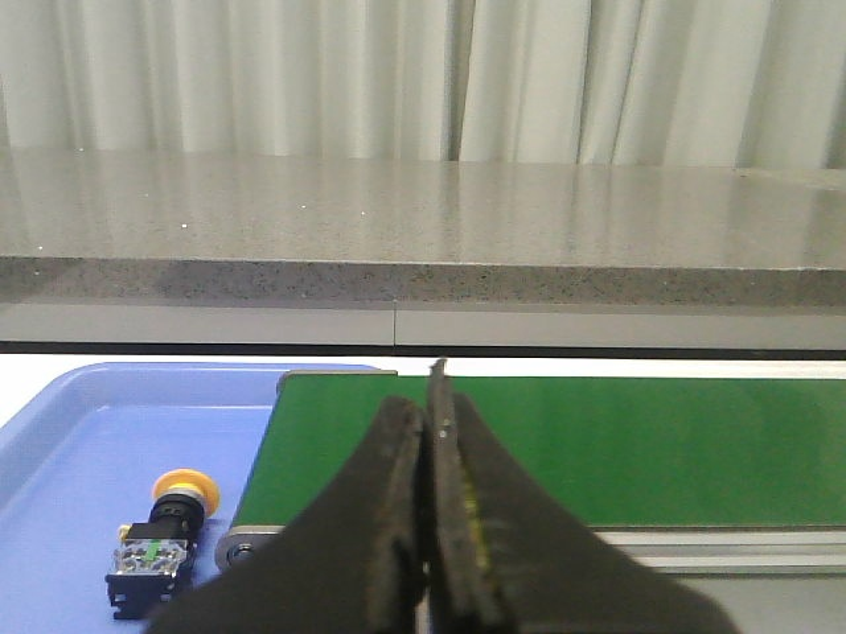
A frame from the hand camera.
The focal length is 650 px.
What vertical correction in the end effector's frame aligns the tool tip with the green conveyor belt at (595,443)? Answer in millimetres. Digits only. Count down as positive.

138

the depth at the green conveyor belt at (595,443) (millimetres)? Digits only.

369

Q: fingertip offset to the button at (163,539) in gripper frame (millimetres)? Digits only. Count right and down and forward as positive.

(-131, 167, 177)

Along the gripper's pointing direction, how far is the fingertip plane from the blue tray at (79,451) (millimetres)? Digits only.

292

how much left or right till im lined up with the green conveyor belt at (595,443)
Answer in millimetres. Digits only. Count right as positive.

100

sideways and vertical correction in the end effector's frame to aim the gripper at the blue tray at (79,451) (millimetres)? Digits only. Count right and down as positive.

(-233, 191)

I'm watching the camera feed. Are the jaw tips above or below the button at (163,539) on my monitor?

above

